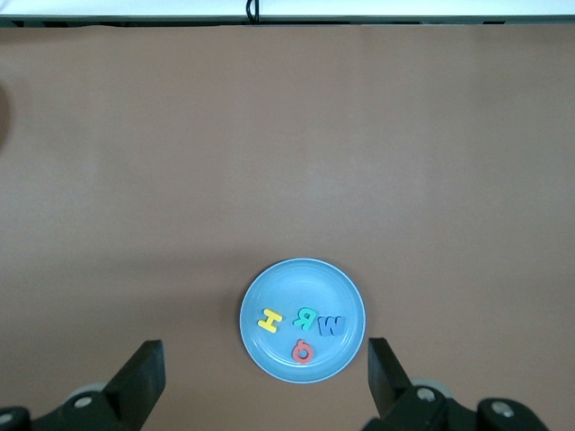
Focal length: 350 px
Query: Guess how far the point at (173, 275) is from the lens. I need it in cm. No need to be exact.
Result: I'd say 57 centimeters.
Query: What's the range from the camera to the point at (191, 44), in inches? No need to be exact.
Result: Somewhere near 23 inches.
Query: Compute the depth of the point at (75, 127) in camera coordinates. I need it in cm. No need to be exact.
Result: 57 centimeters or so.
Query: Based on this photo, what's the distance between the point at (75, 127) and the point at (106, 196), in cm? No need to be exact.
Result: My estimate is 12 centimeters.
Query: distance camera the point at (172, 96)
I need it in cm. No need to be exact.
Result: Its depth is about 57 centimeters.
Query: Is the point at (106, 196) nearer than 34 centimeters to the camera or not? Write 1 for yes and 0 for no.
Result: 0
